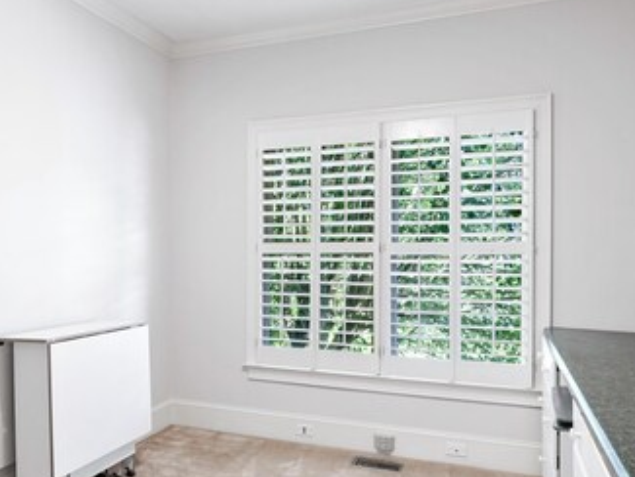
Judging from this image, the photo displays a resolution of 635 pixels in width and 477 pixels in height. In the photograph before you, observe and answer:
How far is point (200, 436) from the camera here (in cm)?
381

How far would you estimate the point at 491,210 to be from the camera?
349 cm

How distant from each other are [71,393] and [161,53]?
102 inches

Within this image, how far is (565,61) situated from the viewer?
3467 millimetres

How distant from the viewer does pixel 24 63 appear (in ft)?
9.13

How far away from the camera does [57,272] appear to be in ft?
9.84

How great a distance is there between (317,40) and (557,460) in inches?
112

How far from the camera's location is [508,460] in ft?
11.2

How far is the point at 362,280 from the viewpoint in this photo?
369 centimetres

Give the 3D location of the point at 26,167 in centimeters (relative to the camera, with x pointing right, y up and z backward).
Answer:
(-153, 37, -278)

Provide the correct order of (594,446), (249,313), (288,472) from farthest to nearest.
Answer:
(249,313), (288,472), (594,446)

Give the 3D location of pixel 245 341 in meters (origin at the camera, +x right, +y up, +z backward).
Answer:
(-0.53, -0.73, -3.93)

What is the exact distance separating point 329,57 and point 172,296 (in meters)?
2.03

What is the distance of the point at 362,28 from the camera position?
378 cm

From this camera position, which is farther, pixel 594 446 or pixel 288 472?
pixel 288 472

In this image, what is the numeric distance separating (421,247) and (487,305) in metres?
0.52

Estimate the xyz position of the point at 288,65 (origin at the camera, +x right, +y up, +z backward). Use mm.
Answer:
(-225, 1187, -3931)

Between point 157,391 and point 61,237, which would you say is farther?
point 157,391

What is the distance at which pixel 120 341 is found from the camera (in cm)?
299

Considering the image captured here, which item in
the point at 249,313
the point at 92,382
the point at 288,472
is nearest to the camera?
the point at 92,382

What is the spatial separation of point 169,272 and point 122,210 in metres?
0.70

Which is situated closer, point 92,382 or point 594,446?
point 594,446

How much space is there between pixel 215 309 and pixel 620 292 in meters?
2.50
